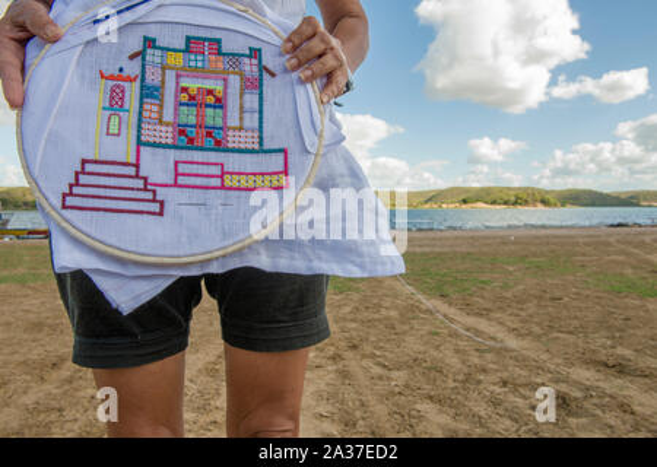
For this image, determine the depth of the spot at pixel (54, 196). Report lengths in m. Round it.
0.74 m

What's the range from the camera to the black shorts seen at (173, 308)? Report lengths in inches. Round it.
31 in

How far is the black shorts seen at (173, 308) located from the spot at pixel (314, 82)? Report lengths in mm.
459 mm

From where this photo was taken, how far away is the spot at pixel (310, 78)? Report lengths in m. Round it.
0.81 m

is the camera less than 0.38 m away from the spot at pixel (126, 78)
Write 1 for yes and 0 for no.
0

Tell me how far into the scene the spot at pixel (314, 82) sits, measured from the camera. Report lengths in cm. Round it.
82 cm

